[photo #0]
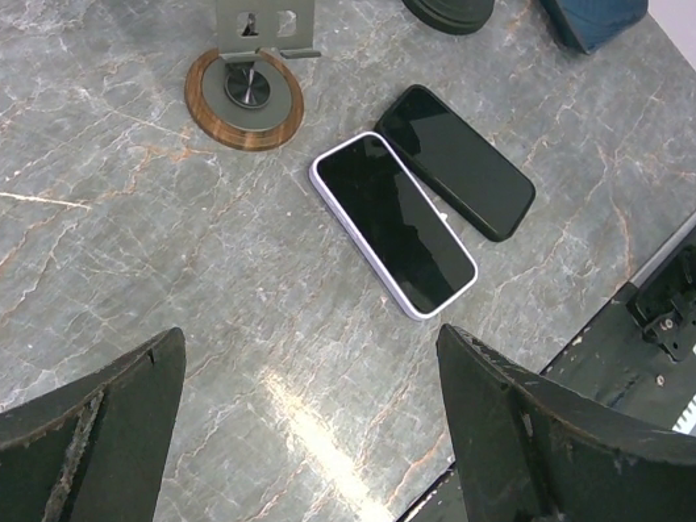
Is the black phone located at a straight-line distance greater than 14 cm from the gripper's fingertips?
yep
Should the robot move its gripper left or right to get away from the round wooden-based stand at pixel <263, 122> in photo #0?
right
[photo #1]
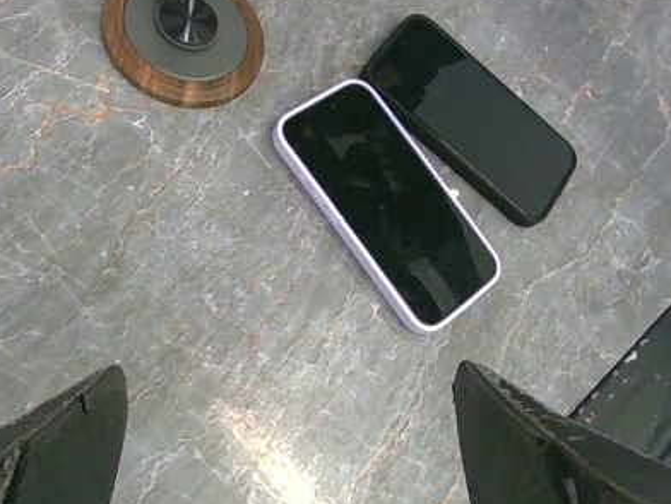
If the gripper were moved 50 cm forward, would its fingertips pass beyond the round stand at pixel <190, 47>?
yep
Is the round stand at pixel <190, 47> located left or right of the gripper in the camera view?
left
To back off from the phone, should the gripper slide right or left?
left
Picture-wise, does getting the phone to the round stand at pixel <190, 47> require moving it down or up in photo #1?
up
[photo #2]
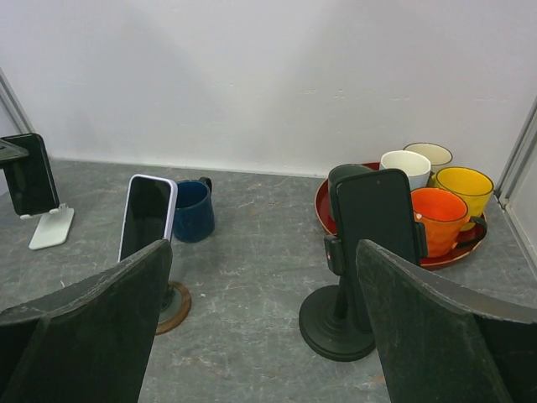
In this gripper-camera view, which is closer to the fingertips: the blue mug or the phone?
phone
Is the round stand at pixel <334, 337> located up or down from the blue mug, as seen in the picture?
down
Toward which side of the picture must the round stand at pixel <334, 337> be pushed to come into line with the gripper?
left
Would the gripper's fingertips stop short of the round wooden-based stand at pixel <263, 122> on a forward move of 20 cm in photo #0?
yep
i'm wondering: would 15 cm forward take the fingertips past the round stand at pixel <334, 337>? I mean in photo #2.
yep
